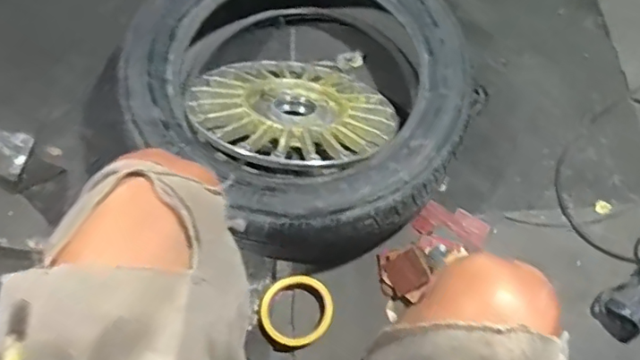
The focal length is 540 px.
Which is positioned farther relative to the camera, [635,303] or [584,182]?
[584,182]

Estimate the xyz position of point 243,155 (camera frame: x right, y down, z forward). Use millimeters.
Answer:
(-99, -33, 734)

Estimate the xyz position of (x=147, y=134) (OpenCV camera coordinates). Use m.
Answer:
(-0.224, -0.061, 0.745)

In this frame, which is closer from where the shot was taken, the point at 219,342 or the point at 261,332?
the point at 219,342

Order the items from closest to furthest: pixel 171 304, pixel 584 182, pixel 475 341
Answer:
pixel 475 341 < pixel 171 304 < pixel 584 182

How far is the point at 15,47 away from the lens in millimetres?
1080

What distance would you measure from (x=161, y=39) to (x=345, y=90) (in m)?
0.30

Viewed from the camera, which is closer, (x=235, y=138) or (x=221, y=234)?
(x=221, y=234)

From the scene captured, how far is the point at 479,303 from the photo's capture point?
14.84 inches

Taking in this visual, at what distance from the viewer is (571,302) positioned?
32.04 inches

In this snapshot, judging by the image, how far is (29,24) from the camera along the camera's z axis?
3.573 ft

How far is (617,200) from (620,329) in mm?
214

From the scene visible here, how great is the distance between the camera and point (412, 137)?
74.2 centimetres

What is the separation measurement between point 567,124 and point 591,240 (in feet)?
0.70

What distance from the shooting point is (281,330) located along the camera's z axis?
79.4 cm

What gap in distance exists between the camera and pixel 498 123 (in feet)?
3.00

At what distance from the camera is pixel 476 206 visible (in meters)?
0.86

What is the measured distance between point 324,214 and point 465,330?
1.141 ft

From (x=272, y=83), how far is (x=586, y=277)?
1.917ft

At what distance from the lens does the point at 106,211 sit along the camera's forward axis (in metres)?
0.44

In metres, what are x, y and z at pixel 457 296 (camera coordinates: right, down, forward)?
(0.099, 0.083, 0.383)

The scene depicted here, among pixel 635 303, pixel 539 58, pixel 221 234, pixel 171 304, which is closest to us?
pixel 171 304

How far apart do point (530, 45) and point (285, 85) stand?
47.4 centimetres
